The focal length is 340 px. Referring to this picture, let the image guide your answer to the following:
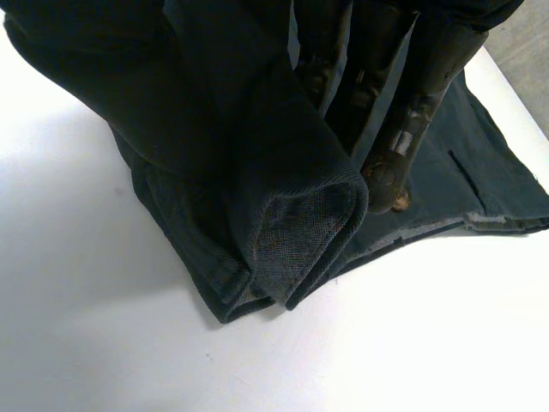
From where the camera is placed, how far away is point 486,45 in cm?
64.5

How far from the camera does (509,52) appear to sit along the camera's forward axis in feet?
2.033

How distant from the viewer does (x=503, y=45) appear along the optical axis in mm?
625

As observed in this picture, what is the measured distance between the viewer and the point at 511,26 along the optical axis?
612mm

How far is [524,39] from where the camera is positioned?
1.971 ft

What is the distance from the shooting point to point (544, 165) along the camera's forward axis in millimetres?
509

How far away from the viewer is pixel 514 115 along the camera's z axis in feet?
1.816
